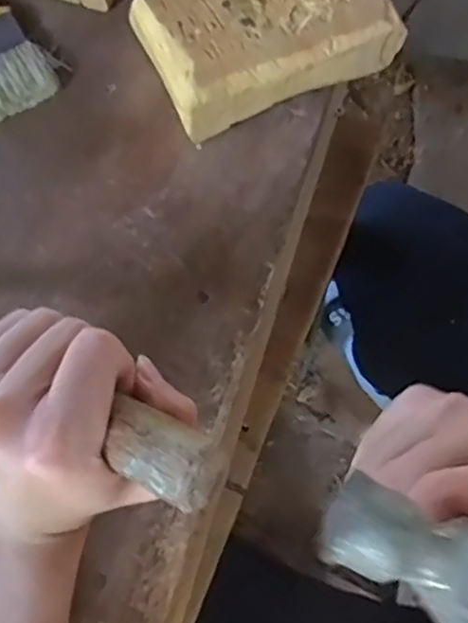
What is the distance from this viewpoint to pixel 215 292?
368 millimetres

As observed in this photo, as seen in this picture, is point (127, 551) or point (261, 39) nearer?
point (127, 551)

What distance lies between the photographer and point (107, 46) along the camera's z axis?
42.1cm

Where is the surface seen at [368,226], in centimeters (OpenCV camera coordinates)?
(11.4, -7.2, 57.0)

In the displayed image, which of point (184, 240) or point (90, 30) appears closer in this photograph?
point (184, 240)

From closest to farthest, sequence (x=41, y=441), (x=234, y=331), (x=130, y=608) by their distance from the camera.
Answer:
(x=41, y=441) < (x=130, y=608) < (x=234, y=331)

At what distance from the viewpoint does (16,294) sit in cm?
37.2

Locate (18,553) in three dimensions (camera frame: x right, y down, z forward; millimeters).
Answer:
(-93, 104, 284)

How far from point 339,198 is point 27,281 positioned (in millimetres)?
230

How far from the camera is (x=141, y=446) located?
247 millimetres

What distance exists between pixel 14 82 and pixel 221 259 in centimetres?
16.7

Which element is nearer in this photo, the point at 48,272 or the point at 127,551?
the point at 127,551

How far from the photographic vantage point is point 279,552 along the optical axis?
1054 millimetres

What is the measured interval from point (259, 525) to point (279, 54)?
0.843 meters

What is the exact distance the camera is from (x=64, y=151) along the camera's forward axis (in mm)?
402

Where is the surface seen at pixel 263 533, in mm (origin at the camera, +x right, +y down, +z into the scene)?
(47, 354, 1056)

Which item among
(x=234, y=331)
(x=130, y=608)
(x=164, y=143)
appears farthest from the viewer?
(x=164, y=143)

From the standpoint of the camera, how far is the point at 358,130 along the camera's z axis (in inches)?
19.54

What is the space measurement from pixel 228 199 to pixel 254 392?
133 millimetres

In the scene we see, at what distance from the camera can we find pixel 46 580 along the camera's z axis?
28.5 centimetres

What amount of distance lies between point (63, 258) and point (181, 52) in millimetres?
131

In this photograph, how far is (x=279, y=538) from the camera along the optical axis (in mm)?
1060

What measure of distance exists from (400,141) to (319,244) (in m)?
0.840
